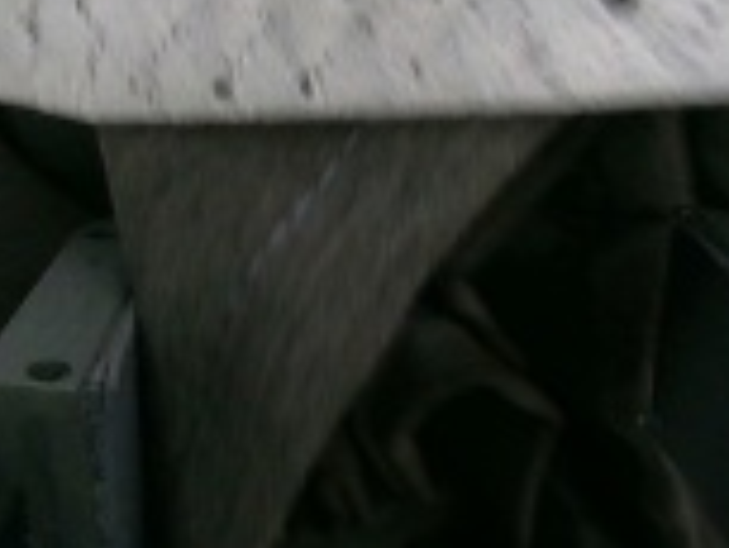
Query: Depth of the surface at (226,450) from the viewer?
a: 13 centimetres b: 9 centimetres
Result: b
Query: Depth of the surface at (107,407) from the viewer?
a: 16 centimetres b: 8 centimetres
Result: b
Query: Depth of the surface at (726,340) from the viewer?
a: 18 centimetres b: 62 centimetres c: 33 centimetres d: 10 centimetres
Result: d
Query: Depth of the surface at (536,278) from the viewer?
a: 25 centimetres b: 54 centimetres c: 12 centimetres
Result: c
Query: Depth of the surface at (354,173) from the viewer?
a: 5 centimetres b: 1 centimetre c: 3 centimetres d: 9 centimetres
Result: d
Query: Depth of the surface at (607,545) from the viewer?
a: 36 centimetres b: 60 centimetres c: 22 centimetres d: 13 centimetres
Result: d
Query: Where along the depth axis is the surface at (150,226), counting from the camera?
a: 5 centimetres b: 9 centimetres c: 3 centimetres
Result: b
